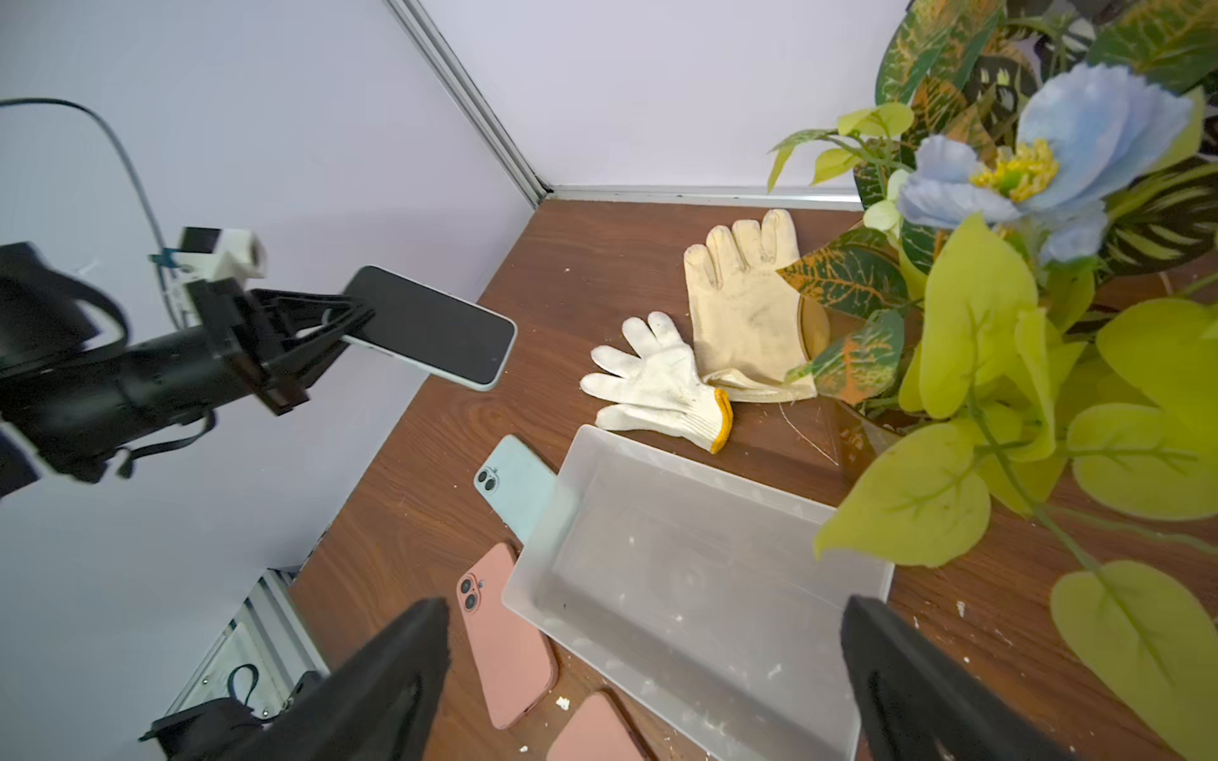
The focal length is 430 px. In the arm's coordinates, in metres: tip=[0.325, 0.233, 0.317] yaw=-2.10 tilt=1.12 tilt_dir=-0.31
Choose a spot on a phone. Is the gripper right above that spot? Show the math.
Phone: at (514, 656)
Going straight down, the gripper lands at: (788, 678)
Error right in the picture ≈ -0.252 m
Error up in the picture ≈ 0.018 m
Picture right, in the arm's axes = (cos(yaw), sin(yaw)) = (cos(-2.10), sin(-2.10)) = (-0.505, -0.863)
Picture up, in the arm's axes = (-sin(yaw), cos(yaw)) = (0.863, -0.505)
Move = error right × picture right + error up × picture up = -0.252 × (-0.505, -0.863) + 0.018 × (0.863, -0.505) = (0.143, 0.208) m
Goal = tip + move = (0.325, 0.233) + (0.143, 0.208) = (0.468, 0.441) m
Distance to move = √(0.143² + 0.208²) = 0.252 m
Lined up (within 0.02 m)? 0.252 ≥ 0.02, so no
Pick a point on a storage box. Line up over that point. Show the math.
Storage box: at (666, 574)
Going straight down, the gripper lands at: (788, 678)
Error right in the picture ≈ -0.091 m
Error up in the picture ≈ 0.075 m
Picture right, in the arm's axes = (cos(yaw), sin(yaw)) = (cos(-2.10), sin(-2.10)) = (-0.505, -0.863)
Picture up, in the arm's axes = (-sin(yaw), cos(yaw)) = (0.863, -0.505)
Move = error right × picture right + error up × picture up = -0.091 × (-0.505, -0.863) + 0.075 × (0.863, -0.505) = (0.111, 0.041) m
Goal = tip + move = (0.325, 0.233) + (0.111, 0.041) = (0.436, 0.274) m
Distance to move = √(0.111² + 0.041²) = 0.118 m
Lined up to begin with (within 0.02 m)? 0.118 ≥ 0.02, so no
